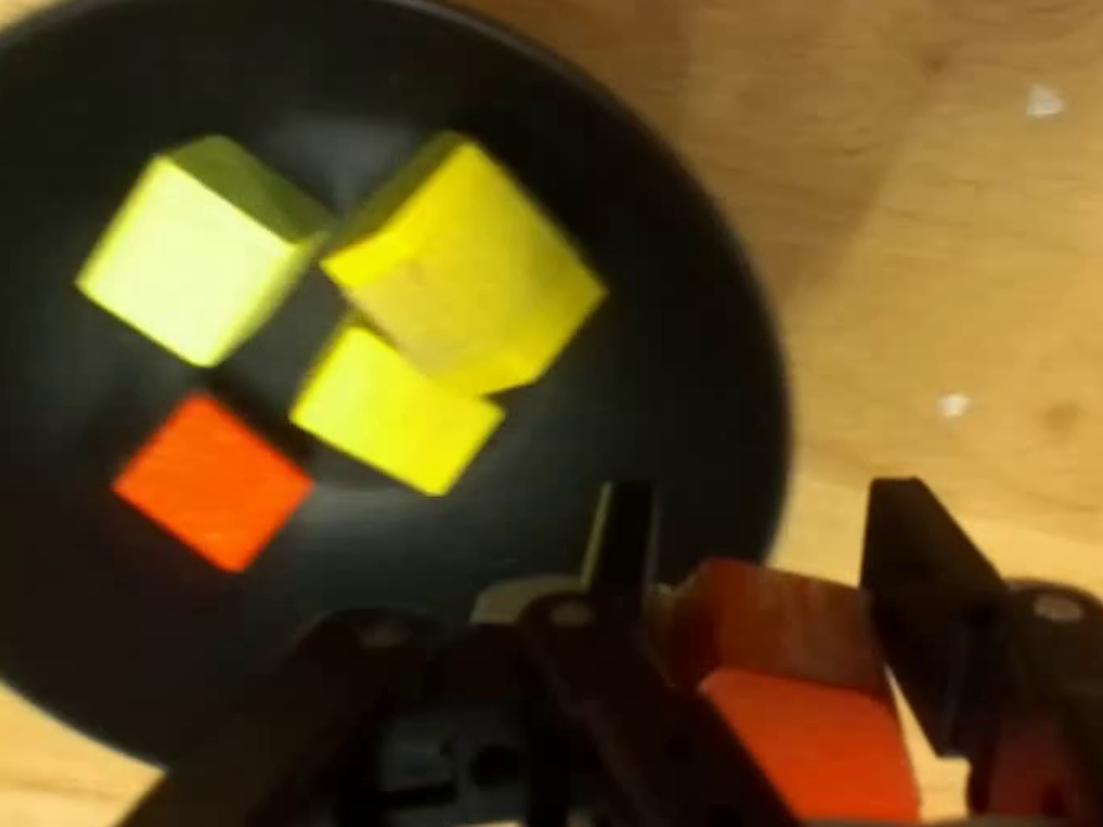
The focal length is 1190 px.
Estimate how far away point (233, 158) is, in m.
0.238
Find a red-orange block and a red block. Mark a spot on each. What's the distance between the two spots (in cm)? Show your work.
Red-orange block: at (214, 482), depth ~ 26.6 cm
Red block: at (818, 748), depth ~ 13.7 cm
Gap across the image ~ 11.1 cm
Depth gap = 26.6 - 13.7 = 12.9 cm
Distance = sqrt(gap across the image**2 + depth gap**2) = sqrt(11.1**2 + 12.9**2) = 17.0 cm
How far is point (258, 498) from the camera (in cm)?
26.9
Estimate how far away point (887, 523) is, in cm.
15.9
